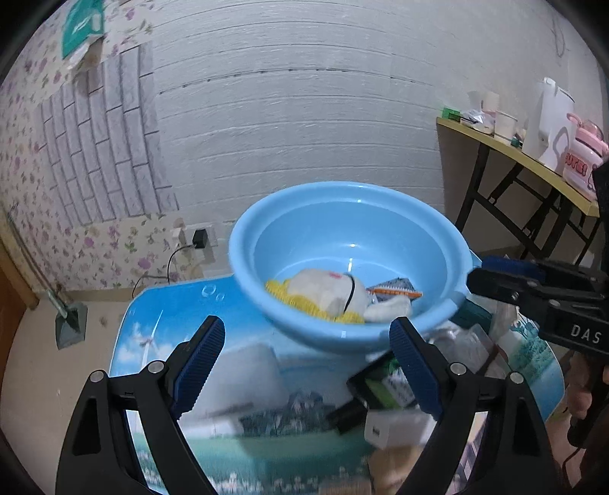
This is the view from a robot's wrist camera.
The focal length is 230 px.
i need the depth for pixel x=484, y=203 62.9 centimeters
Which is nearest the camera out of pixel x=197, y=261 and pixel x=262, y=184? Pixel x=262, y=184
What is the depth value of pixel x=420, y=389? 7.1 centimeters
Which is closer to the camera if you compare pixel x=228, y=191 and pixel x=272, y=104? Pixel x=272, y=104
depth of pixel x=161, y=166 59.5 centimeters
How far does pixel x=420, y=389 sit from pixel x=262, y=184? 71.0 centimeters
